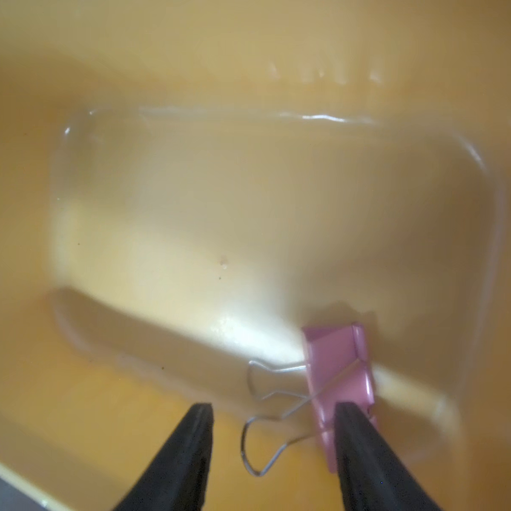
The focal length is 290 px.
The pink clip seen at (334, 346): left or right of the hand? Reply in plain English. The pink clip seen at (334, 346)? right.
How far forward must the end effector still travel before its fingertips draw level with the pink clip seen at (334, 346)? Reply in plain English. Approximately 3 cm.
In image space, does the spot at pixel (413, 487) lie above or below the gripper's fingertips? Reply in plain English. The spot at pixel (413, 487) appears below the gripper's fingertips in the picture.
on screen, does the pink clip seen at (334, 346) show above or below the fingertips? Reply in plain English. In the picture, the pink clip seen at (334, 346) is above the fingertips.
